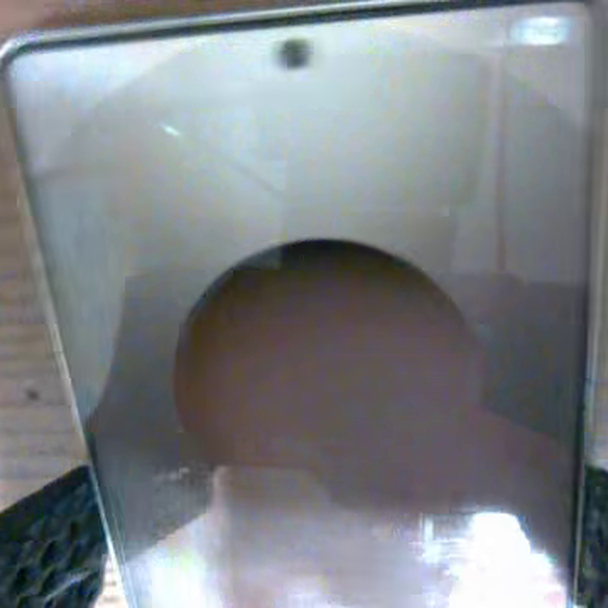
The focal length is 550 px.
the glossy phone at (x=326, y=289) lateral displacement (mm; count left as positive) ... 2
gripper line to the glossy phone at (x=326, y=289), vertical (wrist cam) (mm; use signs: + is down) ... -38
